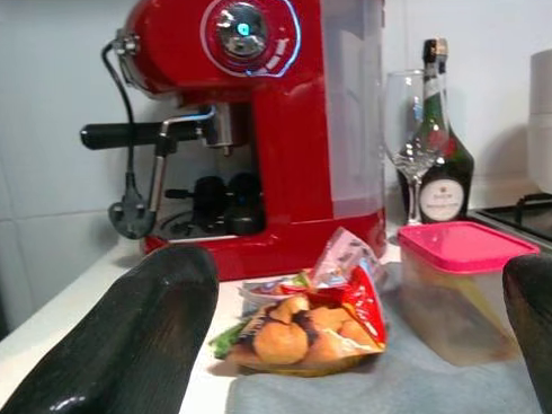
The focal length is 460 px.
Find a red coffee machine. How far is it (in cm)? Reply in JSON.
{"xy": [273, 59], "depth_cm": 41.3}
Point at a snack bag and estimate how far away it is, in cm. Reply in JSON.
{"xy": [313, 333], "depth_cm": 25.2}
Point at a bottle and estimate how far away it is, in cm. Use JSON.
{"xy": [446, 181], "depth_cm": 56.8}
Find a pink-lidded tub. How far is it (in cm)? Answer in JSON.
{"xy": [453, 260], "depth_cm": 25.5}
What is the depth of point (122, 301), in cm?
7.0
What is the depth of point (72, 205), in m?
0.62
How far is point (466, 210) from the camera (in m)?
0.60
